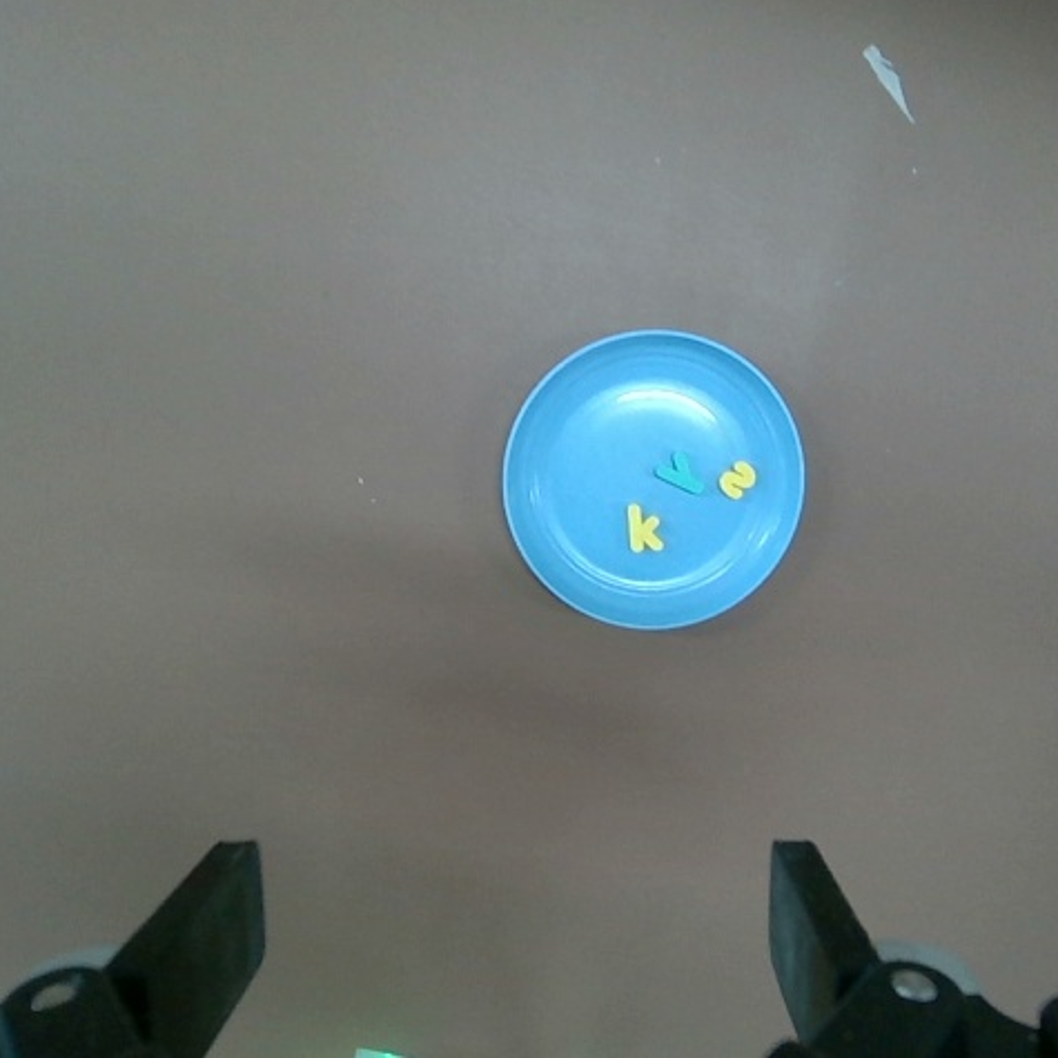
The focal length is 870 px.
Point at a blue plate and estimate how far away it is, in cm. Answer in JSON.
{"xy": [651, 473], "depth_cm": 58.4}
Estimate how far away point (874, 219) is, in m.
0.56
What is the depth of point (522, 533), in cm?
57.3
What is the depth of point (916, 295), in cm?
56.9
